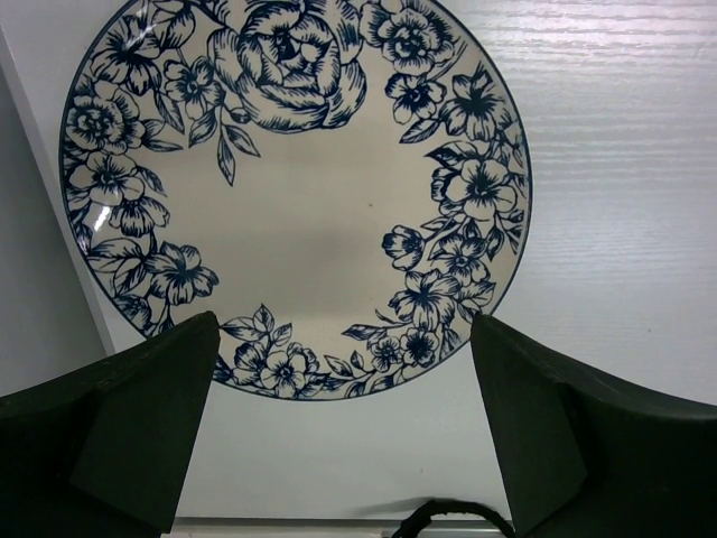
Camera distance of pixel (276, 296) in m? Answer: 0.243
Camera distance of pixel (517, 387) in m? Answer: 0.107
Camera distance of pixel (543, 130) in m? Answer: 0.207
Camera distance of pixel (464, 108) in m? Answer: 0.190
Camera distance of pixel (267, 221) in m? Answer: 0.223
Camera distance of pixel (466, 361) in m? Answer: 0.269
